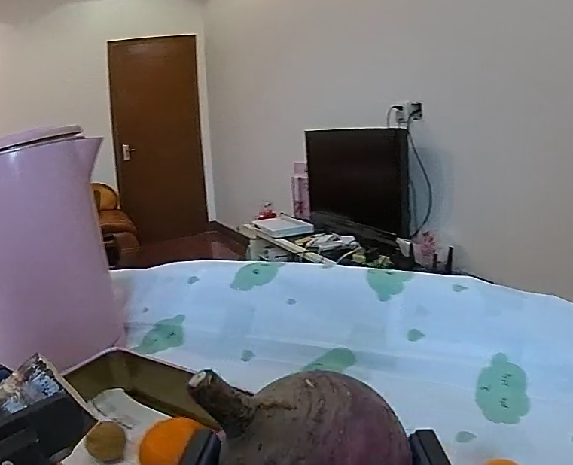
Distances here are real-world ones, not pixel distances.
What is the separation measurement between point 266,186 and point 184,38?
209.5cm

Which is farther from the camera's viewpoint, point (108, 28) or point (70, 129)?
point (108, 28)

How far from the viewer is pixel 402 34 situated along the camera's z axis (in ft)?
5.979

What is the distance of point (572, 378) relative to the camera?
0.957 feet

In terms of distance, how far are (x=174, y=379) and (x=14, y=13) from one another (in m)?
4.674

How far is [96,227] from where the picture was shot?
42.0 centimetres

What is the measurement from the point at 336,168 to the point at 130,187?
270.2cm

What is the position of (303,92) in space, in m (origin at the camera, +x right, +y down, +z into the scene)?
(0.094, -0.837, 2.659)

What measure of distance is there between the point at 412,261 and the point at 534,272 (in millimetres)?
451

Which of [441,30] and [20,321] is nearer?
[20,321]

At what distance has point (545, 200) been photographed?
130.3 cm

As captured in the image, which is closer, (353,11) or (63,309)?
(63,309)

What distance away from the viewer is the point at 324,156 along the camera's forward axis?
7.393ft

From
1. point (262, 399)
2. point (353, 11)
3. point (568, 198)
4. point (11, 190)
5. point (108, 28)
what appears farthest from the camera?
point (108, 28)

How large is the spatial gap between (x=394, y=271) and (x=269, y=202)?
2.871 metres

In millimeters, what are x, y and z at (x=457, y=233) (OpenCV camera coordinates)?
(648, -11, 1687)

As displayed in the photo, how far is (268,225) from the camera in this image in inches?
97.38

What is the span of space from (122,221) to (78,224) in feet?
10.593

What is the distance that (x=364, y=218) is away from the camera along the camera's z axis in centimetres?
202.1

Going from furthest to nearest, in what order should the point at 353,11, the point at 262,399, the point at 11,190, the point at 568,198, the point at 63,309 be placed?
the point at 353,11 > the point at 568,198 > the point at 63,309 > the point at 11,190 > the point at 262,399

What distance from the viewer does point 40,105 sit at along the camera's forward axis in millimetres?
3774

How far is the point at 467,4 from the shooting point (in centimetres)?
146.6

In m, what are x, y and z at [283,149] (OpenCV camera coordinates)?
(-0.022, -0.542, 2.974)
